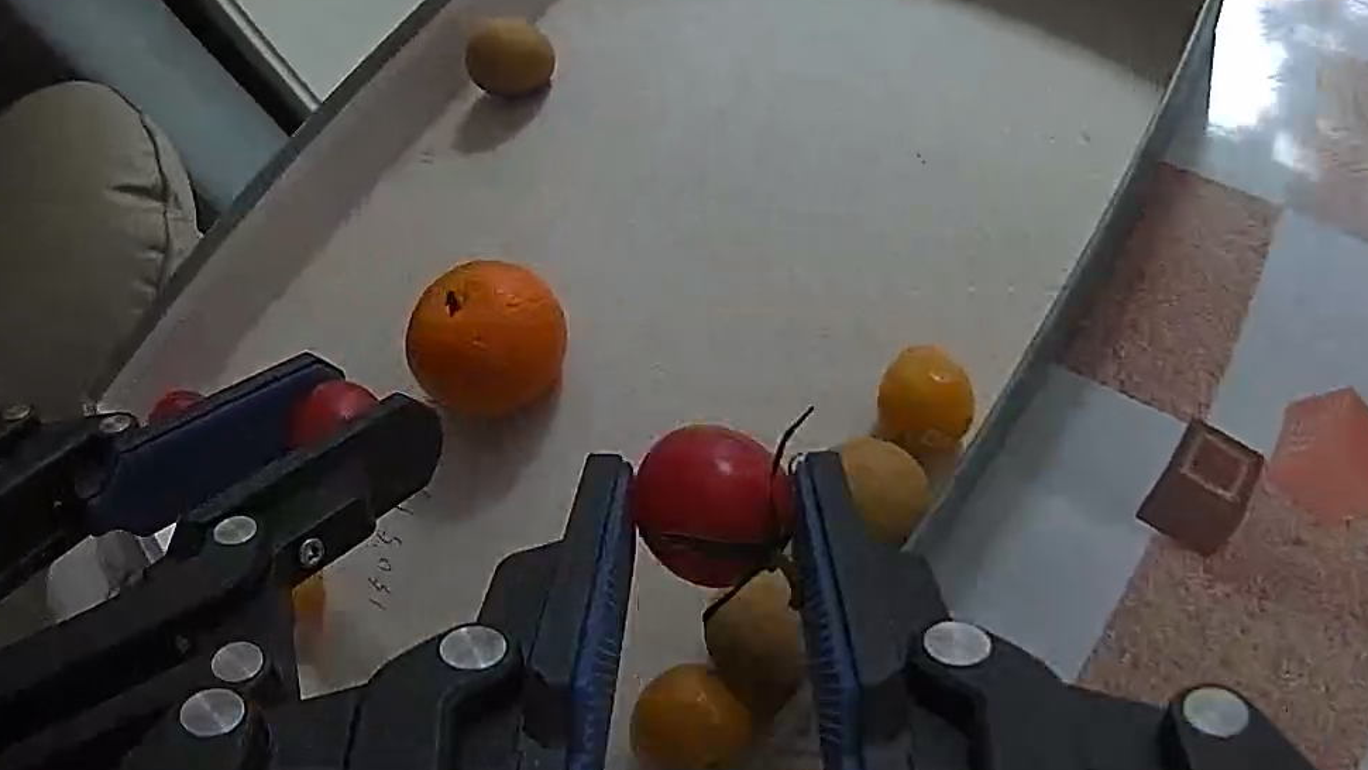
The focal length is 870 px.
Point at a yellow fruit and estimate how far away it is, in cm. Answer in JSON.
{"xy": [694, 724], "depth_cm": 13.7}
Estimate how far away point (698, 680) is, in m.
0.144
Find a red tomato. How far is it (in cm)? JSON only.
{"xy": [710, 495], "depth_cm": 11.2}
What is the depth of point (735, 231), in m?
0.216
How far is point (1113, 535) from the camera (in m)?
0.154
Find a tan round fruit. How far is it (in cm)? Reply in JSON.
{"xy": [505, 55], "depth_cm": 25.2}
